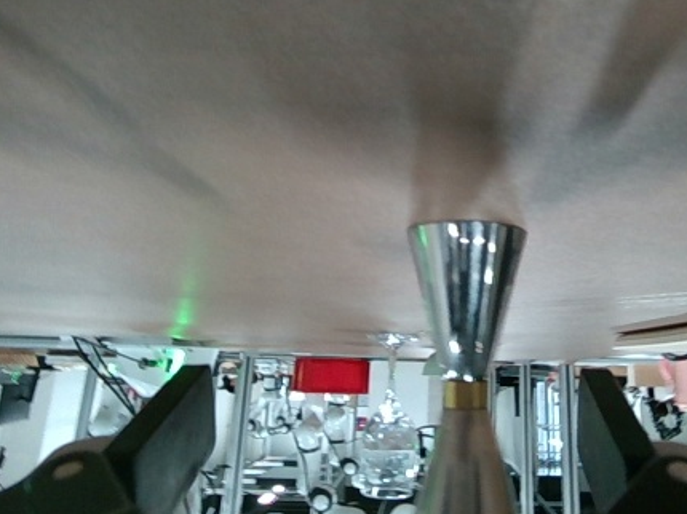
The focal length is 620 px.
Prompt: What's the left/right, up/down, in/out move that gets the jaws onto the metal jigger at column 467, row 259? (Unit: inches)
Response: 0.8 inches right, 1.2 inches up, 1.2 inches forward

